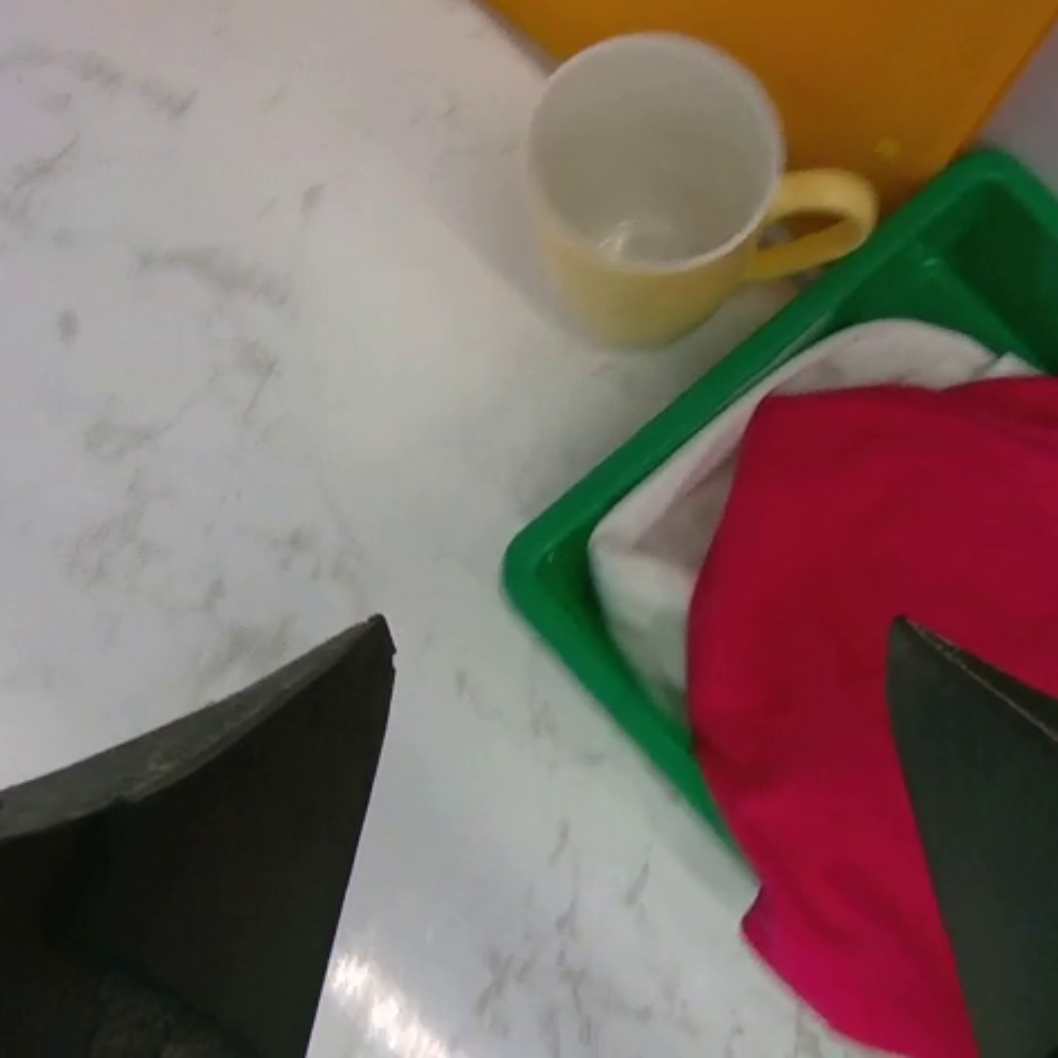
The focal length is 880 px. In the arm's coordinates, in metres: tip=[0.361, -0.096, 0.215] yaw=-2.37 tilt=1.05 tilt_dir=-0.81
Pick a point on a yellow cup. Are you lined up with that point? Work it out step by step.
Yellow cup: pixel (657, 140)
Going straight down, the gripper lands at: (630, 664)
Offset right in the picture: about 0.009 m
Offset up in the picture: about 0.181 m
Picture right, in the arm's axes = (cos(yaw), sin(yaw)) = (cos(-2.37), sin(-2.37)) = (-0.717, -0.697)
Picture up, in the arm's axes = (-sin(yaw), cos(yaw)) = (0.697, -0.717)
Move = offset right * picture right + offset up * picture up = 0.009 * (-0.717, -0.697) + 0.181 * (0.697, -0.717) = (0.120, -0.136) m
Goal = tip + move = (0.361, -0.096) + (0.120, -0.136) = (0.481, -0.232) m
Distance to move = sqrt(0.120^2 + (-0.136)^2) = 0.181 m
Lined up (within 0.02 m)? 0.181 >= 0.02, so no
